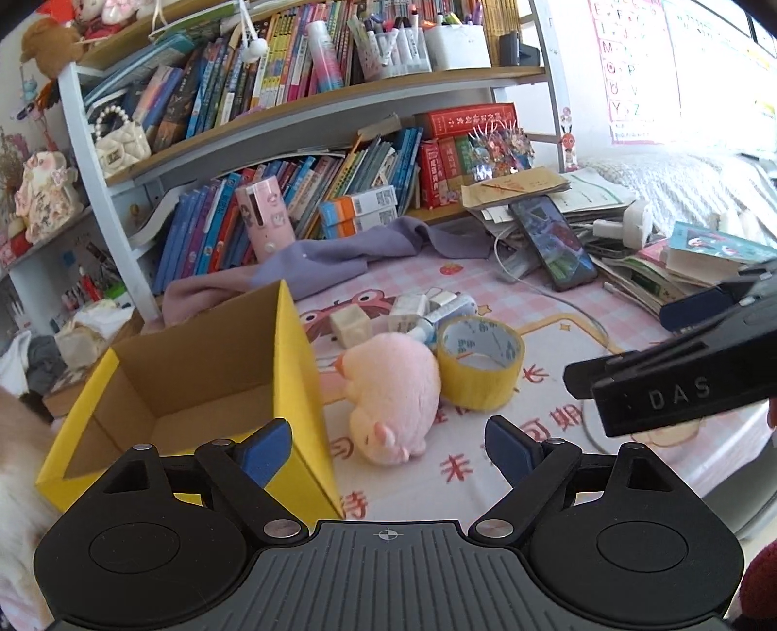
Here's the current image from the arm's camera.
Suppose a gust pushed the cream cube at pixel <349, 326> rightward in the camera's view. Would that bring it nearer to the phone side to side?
yes
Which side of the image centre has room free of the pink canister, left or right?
right
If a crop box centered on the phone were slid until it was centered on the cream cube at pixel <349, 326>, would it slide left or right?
left
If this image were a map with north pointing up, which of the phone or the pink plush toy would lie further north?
the phone
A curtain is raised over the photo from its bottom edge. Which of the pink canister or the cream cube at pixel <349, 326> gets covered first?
the cream cube
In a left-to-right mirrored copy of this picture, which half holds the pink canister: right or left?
right
